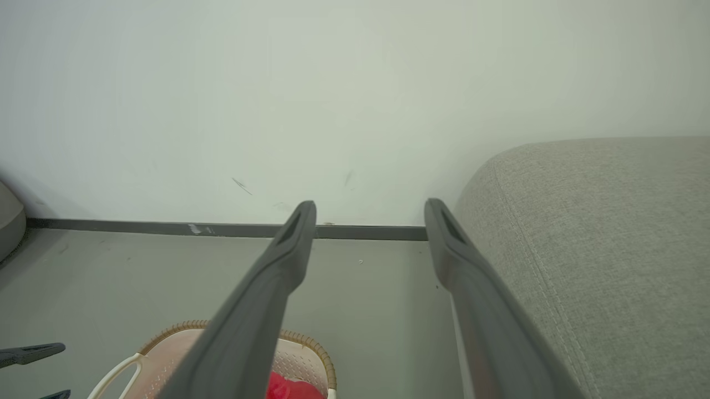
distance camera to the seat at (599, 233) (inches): 8.1
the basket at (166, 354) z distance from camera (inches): 15.4
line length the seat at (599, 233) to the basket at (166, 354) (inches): 21.1
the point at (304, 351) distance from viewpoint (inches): 14.4
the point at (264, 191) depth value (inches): 24.6
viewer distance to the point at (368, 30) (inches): 15.3
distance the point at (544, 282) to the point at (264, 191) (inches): 21.7
